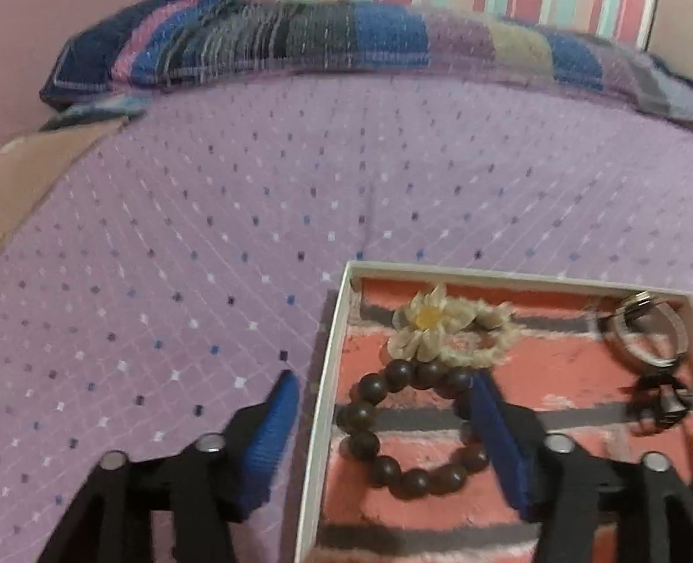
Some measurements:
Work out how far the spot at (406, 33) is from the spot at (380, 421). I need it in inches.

31.9 inches

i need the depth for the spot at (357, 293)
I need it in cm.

27.6 centimeters

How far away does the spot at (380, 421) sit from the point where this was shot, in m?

0.212 meters

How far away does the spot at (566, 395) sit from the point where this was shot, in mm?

209 millimeters

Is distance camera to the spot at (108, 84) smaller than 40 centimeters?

no

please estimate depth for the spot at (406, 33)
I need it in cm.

66.6 centimeters

